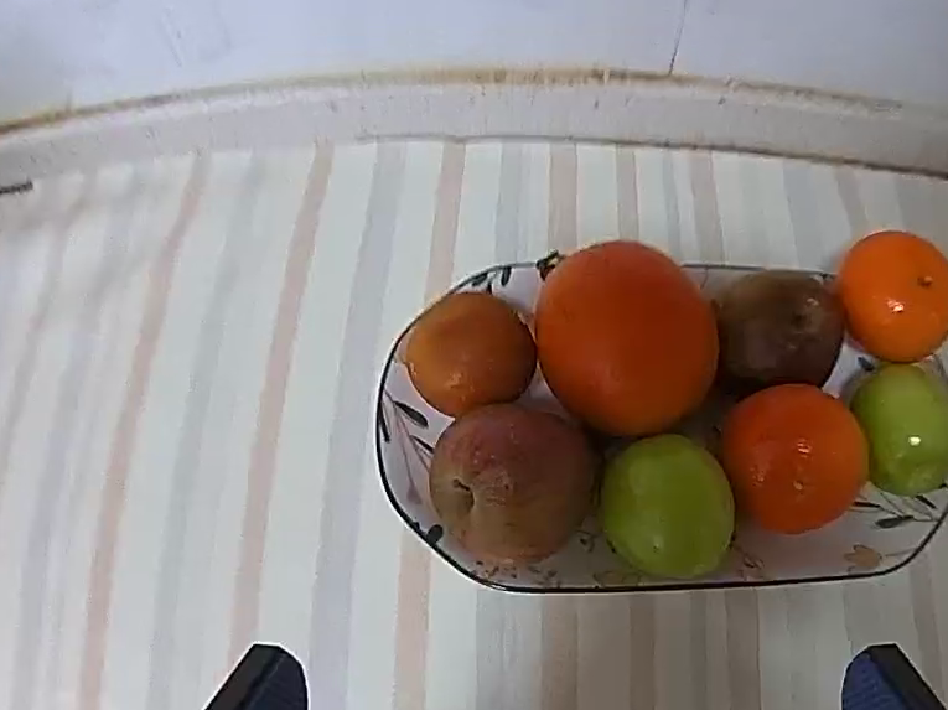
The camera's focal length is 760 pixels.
The tangerine at 623,324 is approximately 7 cm in width.
From the lens, the plate is about 33 cm away.
In camera coordinates, the striped cloth has a depth of 34 cm.
As far as I can tell, the tangerine at 623,324 is 29 cm from the camera.
